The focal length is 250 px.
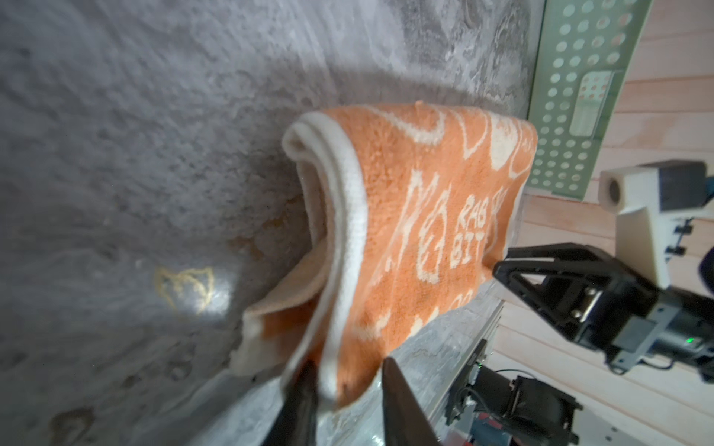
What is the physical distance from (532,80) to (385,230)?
1.191ft

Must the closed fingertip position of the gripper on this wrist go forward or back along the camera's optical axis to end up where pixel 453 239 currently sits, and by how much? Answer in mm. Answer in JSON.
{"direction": "forward", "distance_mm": 68}

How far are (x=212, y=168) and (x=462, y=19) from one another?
159mm

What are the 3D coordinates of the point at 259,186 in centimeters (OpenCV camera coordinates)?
(-2.7, -1.2, 7.5)

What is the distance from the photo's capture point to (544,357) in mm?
660

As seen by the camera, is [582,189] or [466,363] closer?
[582,189]

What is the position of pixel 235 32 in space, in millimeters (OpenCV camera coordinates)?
(-28, -45, 60)

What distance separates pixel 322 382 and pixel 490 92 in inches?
9.19

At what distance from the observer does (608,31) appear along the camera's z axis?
0.248 m

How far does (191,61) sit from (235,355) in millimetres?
78

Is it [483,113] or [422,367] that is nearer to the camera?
[483,113]

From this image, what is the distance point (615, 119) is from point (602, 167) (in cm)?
9.7

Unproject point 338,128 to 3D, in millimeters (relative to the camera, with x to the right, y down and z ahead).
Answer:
(-3, -25, 67)

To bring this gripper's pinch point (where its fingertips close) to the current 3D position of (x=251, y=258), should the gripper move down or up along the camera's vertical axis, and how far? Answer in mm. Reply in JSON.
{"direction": "up", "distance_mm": 42}

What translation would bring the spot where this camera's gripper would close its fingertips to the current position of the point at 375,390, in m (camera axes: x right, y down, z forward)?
(0.018, 0.051, 0.074)

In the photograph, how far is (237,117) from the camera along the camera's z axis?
6.5 centimetres

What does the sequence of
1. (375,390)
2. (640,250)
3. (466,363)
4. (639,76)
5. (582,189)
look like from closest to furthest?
(375,390), (640,250), (582,189), (466,363), (639,76)

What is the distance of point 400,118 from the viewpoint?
0.277ft

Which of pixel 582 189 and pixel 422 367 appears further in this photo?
pixel 582 189

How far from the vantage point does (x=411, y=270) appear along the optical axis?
5.03 inches

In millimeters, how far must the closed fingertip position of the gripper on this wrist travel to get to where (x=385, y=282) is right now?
36

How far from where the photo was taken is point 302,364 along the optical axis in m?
0.079

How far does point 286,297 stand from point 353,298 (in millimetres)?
23

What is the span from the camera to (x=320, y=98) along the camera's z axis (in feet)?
0.273

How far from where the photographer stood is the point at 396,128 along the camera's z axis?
82 mm

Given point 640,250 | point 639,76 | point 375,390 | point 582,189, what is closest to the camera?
point 375,390

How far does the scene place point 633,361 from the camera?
19.3 centimetres
